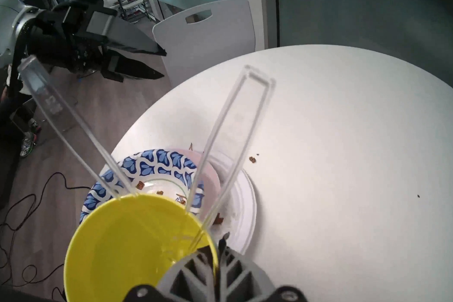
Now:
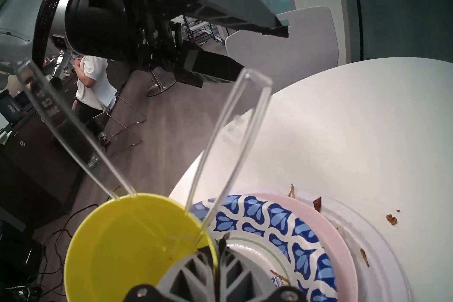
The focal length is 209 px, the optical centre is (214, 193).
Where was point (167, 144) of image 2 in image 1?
[101, 126]
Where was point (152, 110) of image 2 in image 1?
[84, 91]
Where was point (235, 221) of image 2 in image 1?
[152, 168]
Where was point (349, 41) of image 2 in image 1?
[266, 28]
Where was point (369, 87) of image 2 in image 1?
[258, 73]
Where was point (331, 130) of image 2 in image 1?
[223, 107]
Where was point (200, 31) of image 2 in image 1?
[134, 9]
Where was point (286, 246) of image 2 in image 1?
[181, 177]
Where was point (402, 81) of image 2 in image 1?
[285, 67]
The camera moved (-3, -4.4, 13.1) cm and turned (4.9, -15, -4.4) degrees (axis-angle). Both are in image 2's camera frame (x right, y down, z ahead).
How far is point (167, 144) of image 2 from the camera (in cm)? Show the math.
Match in image 1: (101, 126)
Lens distortion: too large to triangulate
Depth ≈ 206.0 cm
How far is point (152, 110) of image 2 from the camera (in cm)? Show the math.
Match in image 1: (84, 91)
Lens distortion: too large to triangulate
Depth ≈ 281.1 cm
